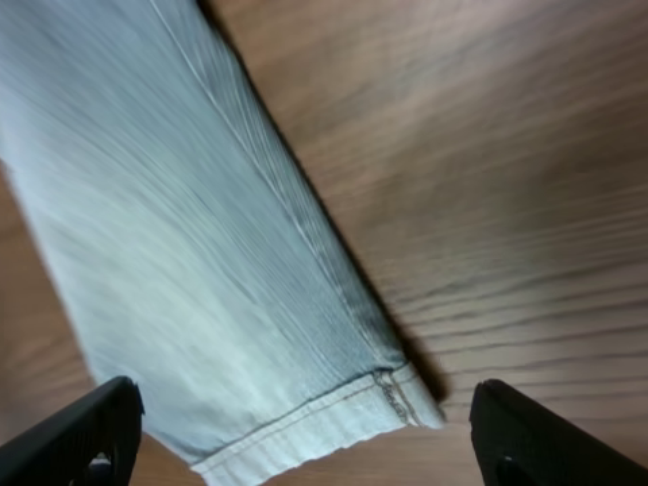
Is the spot at (361, 196) less than 0.4 m away from where the picture was taken?
A: Yes B: No
A

Who's closer to the camera, the spot at (492, 321) or the spot at (176, 463)?
A: the spot at (176, 463) B: the spot at (492, 321)
B

Need the farther of the spot at (38, 327) and the spot at (497, 253) from the camera.
A: the spot at (497, 253) B: the spot at (38, 327)
B

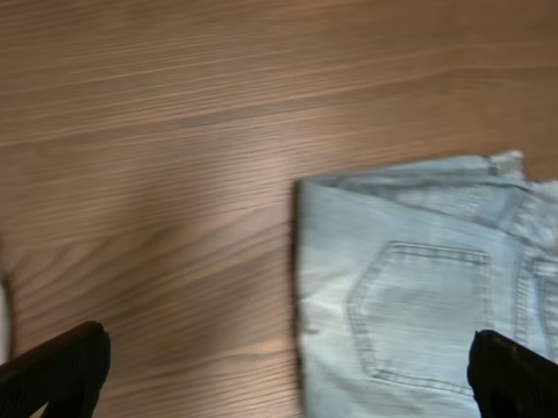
Is the spot at (50, 296) less than 0.62 m away from where the picture was taken?
A: Yes B: No
A

